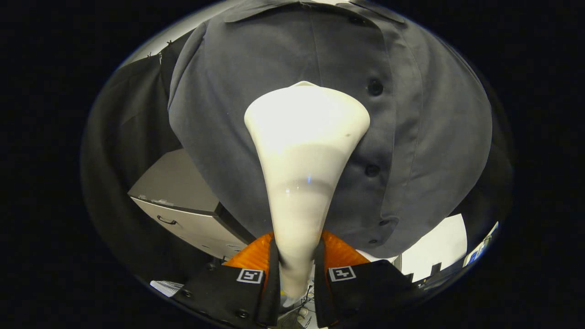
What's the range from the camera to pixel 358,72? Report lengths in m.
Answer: 0.088 m
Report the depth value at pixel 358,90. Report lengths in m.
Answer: 0.097 m
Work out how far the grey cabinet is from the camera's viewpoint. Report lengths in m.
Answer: 0.224 m
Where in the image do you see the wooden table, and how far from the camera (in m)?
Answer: wooden table not found
